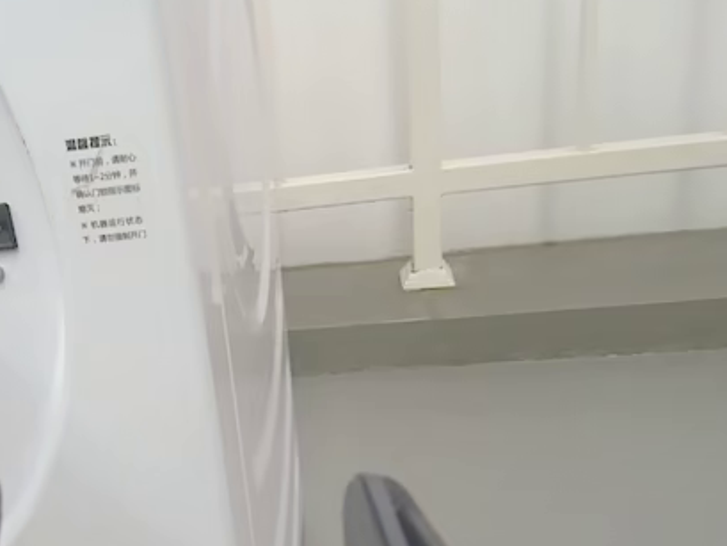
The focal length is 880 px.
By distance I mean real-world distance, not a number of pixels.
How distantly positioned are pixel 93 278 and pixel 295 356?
893 mm

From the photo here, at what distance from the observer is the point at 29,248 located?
39.4 cm

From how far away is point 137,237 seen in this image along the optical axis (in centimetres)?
37.8

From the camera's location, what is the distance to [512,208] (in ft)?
4.780

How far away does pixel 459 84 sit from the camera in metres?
1.352

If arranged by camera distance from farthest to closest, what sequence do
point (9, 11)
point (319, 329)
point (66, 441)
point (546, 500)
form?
point (319, 329) → point (546, 500) → point (66, 441) → point (9, 11)

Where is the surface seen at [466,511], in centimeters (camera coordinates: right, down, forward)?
(10.7, 25.3, 95.2)

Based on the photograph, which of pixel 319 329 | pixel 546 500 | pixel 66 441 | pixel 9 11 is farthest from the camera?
pixel 319 329

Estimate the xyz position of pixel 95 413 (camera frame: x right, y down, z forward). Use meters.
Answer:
(-0.129, 0.066, 0.405)

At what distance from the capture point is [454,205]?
1.452 metres

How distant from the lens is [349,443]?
109.2 centimetres

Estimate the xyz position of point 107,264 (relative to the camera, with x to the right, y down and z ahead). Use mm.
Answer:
(-113, -6, 381)

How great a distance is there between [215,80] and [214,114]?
0.019m

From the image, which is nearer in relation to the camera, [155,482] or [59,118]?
[59,118]

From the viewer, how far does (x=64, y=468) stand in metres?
0.415

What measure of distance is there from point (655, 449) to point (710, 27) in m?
0.592

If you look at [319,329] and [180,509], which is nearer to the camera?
[180,509]

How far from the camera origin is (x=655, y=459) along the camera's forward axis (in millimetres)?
1039

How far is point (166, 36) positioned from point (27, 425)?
0.674ft

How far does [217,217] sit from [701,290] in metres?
0.974

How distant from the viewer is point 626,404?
115.9 cm

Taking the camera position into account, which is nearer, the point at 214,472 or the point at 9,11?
the point at 9,11

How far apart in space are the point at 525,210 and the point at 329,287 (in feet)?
1.039
